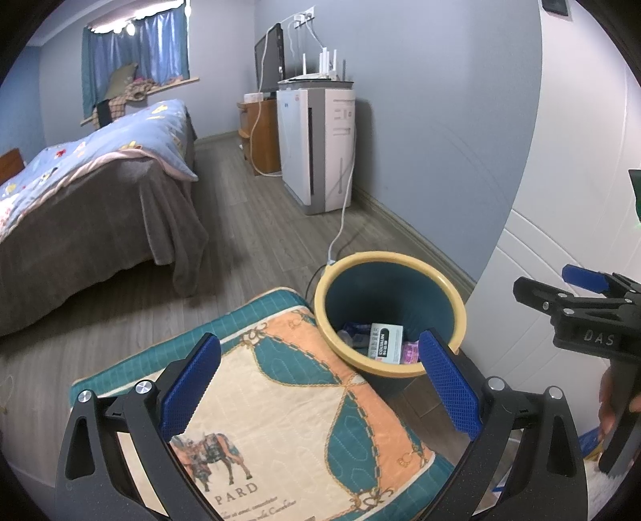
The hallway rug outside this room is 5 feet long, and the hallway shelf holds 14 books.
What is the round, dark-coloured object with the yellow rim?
It is a trash bin with a few things inside it.

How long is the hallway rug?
The hallway rug is 5 feet long.

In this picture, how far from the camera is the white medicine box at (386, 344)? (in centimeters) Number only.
49

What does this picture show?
It shows a bedroom seen from between black gripper jaws with blue pads, with a bed, a bin and a patterned mat in view.

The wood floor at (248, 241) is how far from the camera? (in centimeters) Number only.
97

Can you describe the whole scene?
A bedroom with grey wood-look flooring has a bed on the left and a window with blue curtains at the back. A small white and grey cabinet with a router on top stands against the wall, near a brown wooden piece of furniture. In front are a yellow-rimmed bin and a green, cream and orange mat, with black and blue gripper jaws at the bottom.

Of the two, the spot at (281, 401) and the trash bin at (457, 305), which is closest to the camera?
spot at (281, 401)

